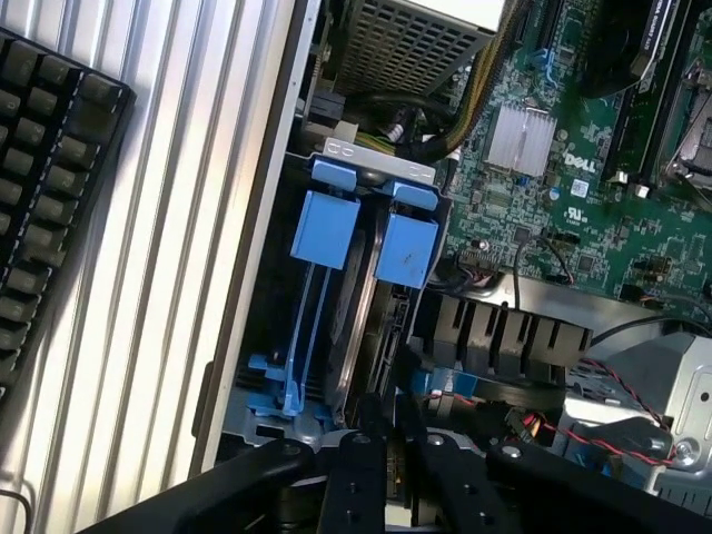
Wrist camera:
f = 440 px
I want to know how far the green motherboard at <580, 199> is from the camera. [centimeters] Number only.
33.0
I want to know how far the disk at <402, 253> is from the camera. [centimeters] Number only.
17.4
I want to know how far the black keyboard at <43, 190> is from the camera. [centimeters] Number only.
26.2
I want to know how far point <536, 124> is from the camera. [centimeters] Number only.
30.8
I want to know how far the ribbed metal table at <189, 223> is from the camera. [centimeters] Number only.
31.5
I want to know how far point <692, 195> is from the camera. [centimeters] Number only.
34.3
